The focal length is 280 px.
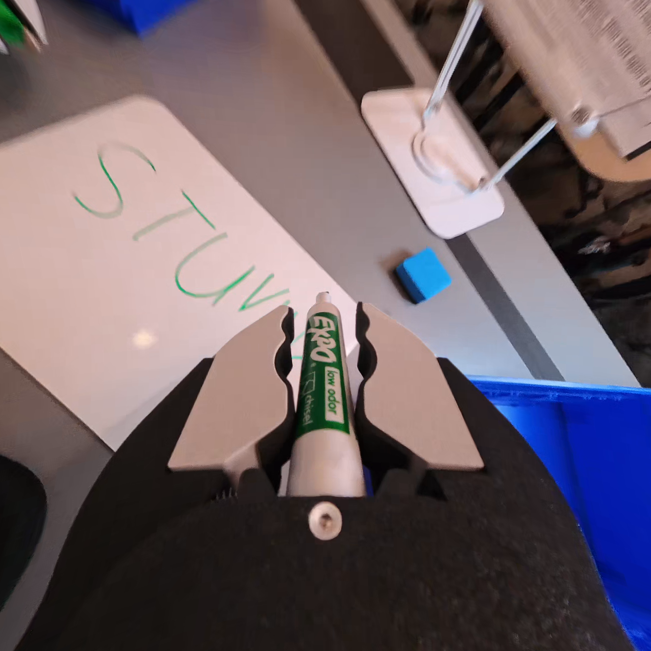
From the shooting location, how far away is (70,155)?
0.786ft

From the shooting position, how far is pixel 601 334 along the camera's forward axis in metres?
0.426

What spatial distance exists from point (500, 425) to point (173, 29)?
477 mm

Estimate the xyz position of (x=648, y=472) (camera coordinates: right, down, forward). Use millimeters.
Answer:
(327, 149, 280)

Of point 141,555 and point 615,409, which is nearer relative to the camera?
point 141,555

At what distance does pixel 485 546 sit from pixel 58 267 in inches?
11.82

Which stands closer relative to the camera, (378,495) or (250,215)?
(378,495)

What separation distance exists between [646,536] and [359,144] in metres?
0.530

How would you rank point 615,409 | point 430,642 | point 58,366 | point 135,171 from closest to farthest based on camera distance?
point 430,642 → point 58,366 → point 135,171 → point 615,409

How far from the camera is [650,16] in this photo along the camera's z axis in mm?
198

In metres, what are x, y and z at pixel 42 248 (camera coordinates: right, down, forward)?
(-0.219, -0.060, 0.216)

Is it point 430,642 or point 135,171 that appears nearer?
point 430,642

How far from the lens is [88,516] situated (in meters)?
0.054

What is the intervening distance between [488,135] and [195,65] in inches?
81.60

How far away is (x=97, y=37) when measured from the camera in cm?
27.7

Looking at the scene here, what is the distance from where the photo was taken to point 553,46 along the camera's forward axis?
231mm

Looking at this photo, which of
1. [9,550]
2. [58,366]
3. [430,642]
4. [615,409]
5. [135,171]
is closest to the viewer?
[430,642]

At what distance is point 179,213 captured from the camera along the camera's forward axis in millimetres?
258

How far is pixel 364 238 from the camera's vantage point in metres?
0.323

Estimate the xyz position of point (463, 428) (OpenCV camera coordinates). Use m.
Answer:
(0.035, 0.026, 0.070)

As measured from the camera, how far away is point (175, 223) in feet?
0.837

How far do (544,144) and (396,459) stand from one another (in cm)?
271.5

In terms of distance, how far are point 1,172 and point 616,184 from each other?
3442 millimetres
